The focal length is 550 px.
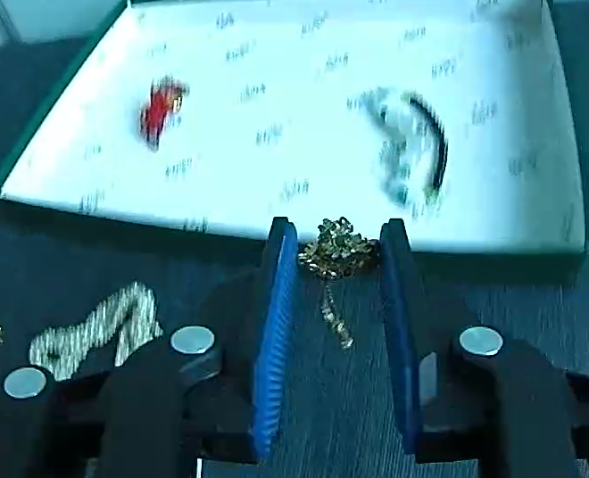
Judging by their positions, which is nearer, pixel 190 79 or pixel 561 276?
pixel 561 276

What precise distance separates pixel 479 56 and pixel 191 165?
195mm

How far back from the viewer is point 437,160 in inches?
11.32

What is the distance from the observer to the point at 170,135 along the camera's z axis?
344 mm

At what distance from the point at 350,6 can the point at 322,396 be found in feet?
0.871

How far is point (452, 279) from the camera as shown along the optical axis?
24.6cm

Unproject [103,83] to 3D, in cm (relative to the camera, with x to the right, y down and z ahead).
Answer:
(-14.6, -11.1, 38.8)

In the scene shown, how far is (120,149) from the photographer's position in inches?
13.68

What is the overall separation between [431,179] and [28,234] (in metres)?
0.246

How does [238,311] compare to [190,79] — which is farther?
[190,79]

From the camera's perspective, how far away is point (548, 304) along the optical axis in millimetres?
233

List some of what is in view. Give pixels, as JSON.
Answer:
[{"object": "pale beaded chain", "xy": [100, 329]}]

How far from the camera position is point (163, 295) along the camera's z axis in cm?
28.0

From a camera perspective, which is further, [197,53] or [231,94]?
[197,53]

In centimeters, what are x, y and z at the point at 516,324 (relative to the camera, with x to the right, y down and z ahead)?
(9.7, 4.2, 23.3)

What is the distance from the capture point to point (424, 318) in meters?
0.089

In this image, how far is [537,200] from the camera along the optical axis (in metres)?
0.262

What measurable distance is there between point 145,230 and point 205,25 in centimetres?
20.8
